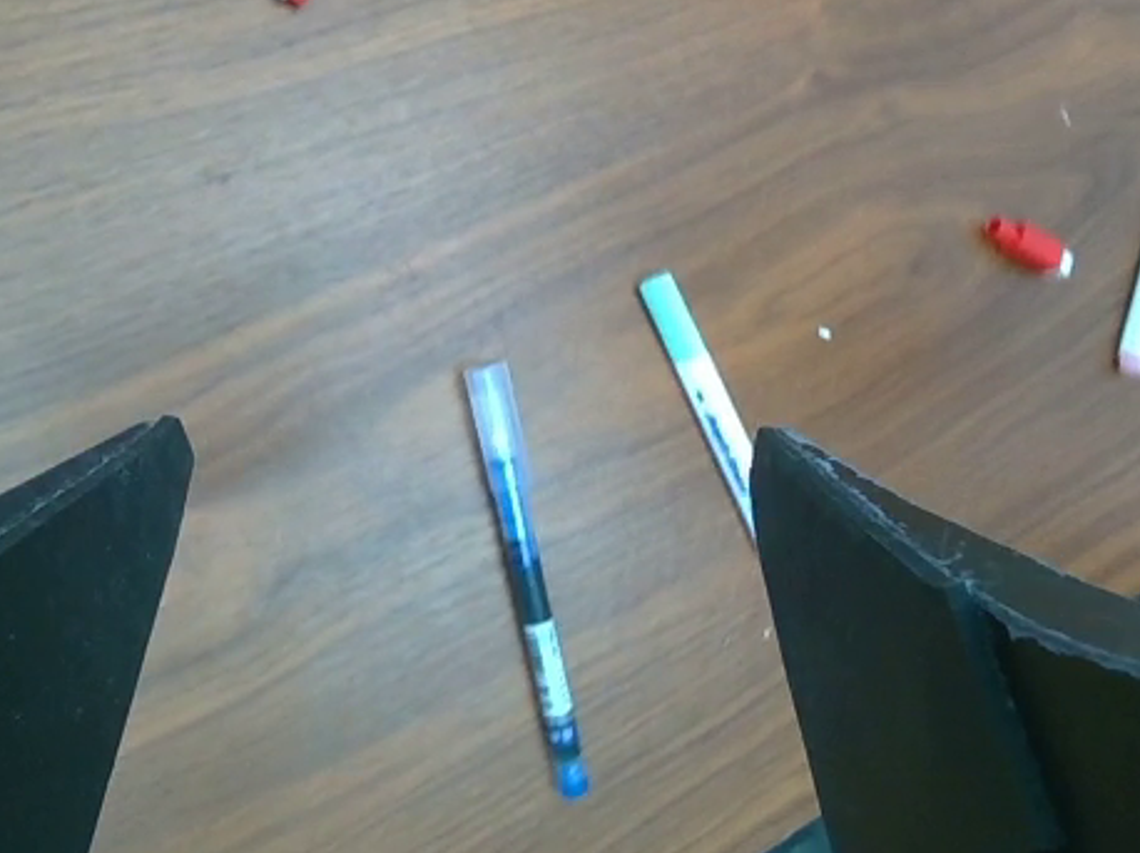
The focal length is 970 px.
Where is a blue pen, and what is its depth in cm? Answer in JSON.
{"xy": [489, 384], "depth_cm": 31.0}
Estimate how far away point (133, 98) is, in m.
0.285
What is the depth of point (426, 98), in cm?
31.7
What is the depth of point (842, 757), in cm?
10.8
